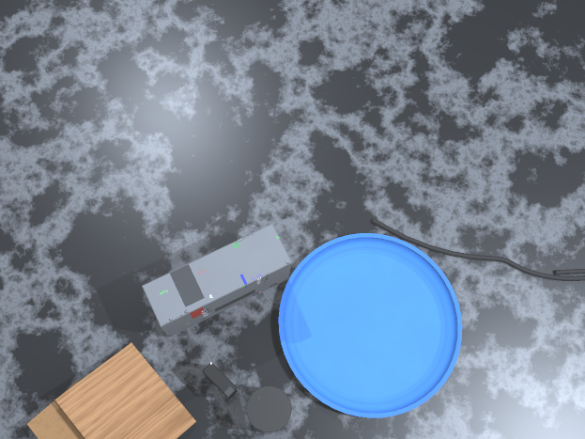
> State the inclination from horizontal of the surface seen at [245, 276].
0 deg
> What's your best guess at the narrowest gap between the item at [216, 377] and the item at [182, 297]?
0.04 m
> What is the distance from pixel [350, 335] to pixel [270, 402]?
0.12 m
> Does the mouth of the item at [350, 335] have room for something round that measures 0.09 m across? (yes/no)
yes
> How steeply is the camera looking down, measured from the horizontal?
75 deg
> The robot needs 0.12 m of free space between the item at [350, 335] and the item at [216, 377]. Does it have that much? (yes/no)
no
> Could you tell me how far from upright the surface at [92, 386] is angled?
69 deg
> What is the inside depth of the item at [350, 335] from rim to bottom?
0.01 m
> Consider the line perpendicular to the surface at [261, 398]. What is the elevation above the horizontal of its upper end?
90 deg
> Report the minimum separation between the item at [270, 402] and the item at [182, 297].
0.08 m
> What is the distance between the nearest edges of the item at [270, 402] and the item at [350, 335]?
0.02 m
